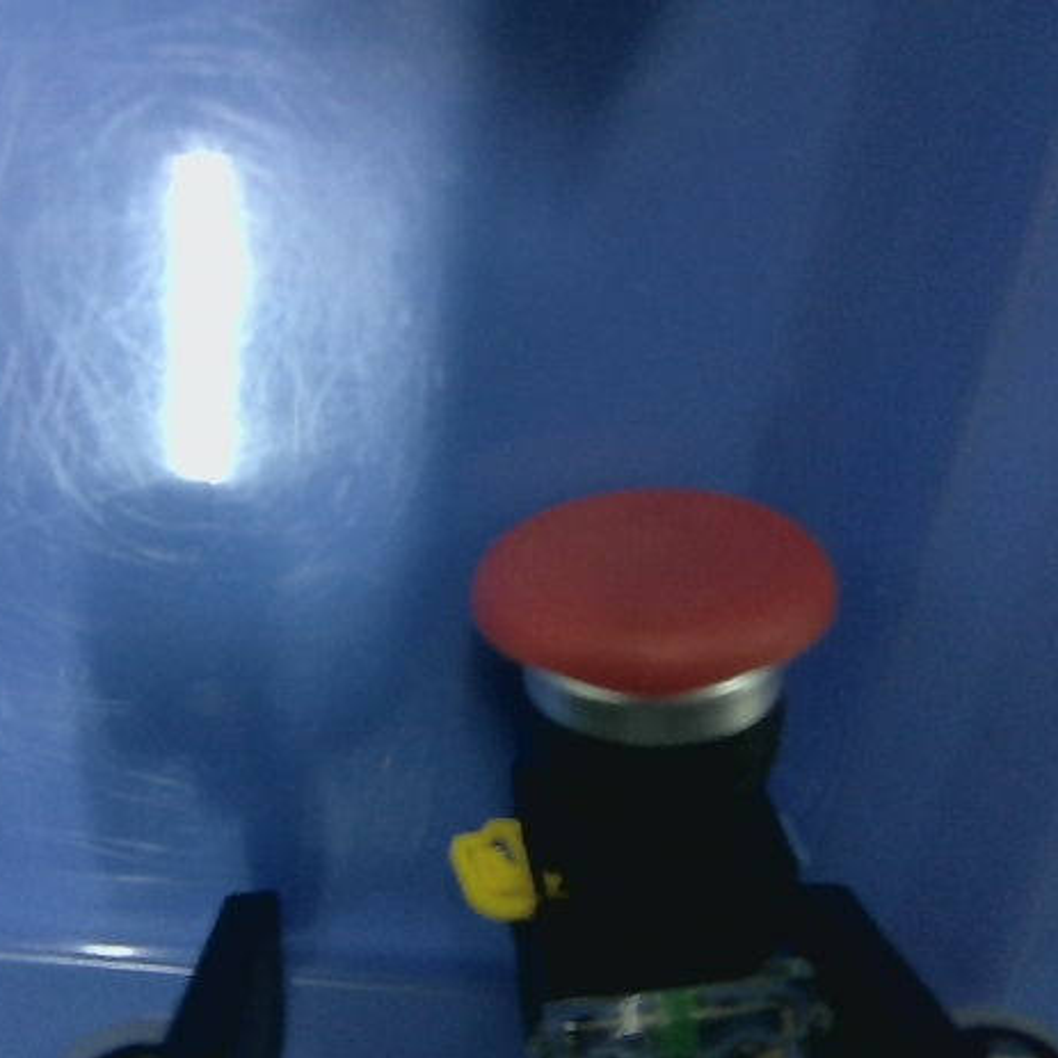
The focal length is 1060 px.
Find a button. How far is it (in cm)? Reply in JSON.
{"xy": [652, 597], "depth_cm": 11.3}
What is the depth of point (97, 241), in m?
0.120
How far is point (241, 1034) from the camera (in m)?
0.124
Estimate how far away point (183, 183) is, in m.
0.118
